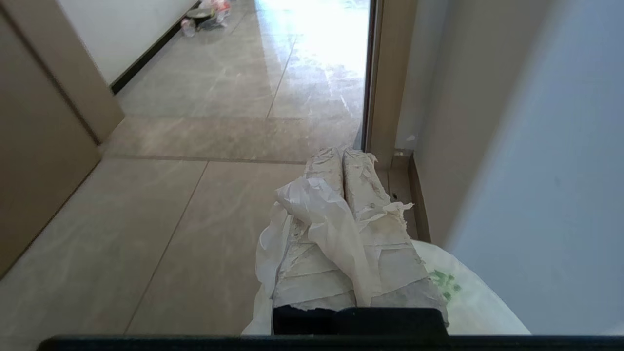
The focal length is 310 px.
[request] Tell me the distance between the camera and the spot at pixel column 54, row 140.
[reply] 97.1 cm.
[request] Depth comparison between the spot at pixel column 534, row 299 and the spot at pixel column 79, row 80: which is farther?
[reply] The spot at pixel column 79, row 80.
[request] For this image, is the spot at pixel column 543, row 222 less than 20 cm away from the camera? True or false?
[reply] False.
